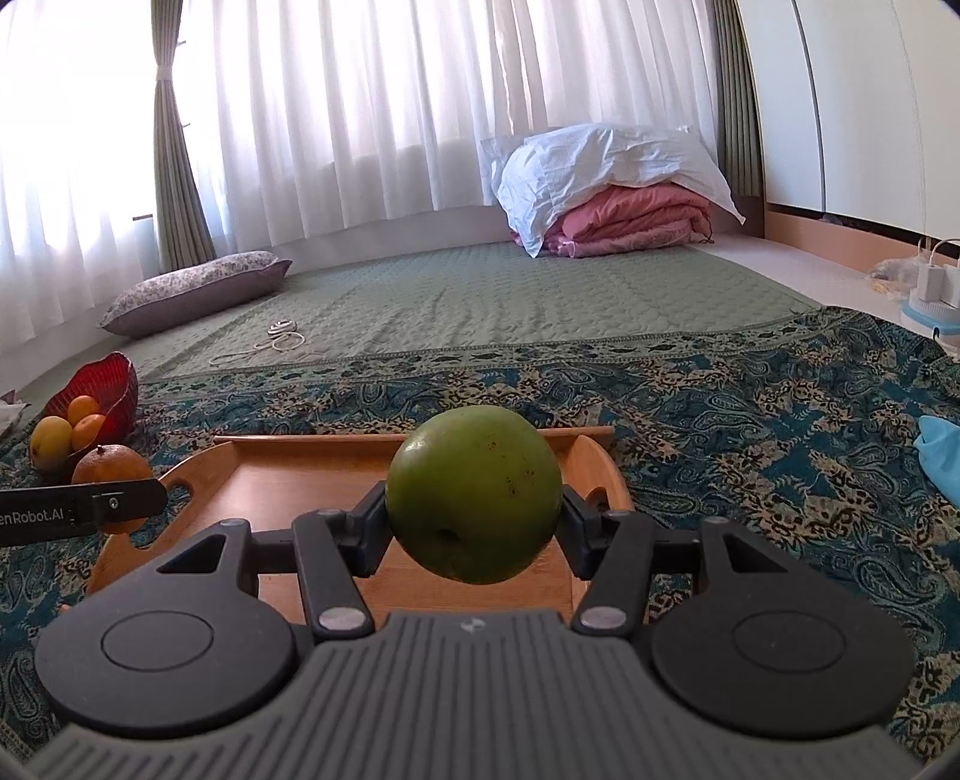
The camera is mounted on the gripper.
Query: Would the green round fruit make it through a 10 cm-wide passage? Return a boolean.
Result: true
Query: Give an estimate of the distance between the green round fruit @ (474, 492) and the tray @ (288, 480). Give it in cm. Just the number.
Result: 29.8
